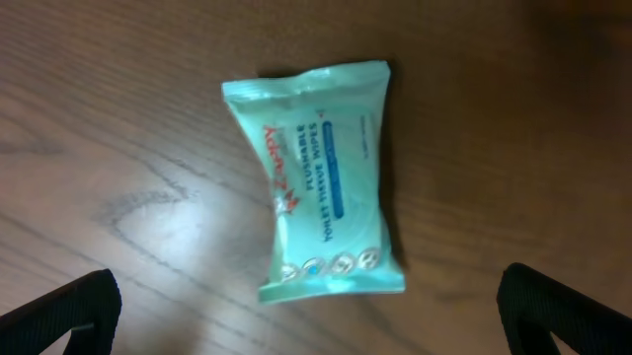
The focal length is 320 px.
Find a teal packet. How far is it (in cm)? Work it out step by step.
Location: (308, 114)
Edges: (305, 72), (323, 294)
Size in the image = sqrt((323 - 305)^2 + (294 - 72)^2) = 223 px
Physical size: about 12.2 cm
Depth = focal length * physical size / size in the image = 320 * 12.2 / 223 = 17.5 cm
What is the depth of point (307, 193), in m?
0.162
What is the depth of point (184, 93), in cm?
19.4
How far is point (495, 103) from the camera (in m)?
0.185
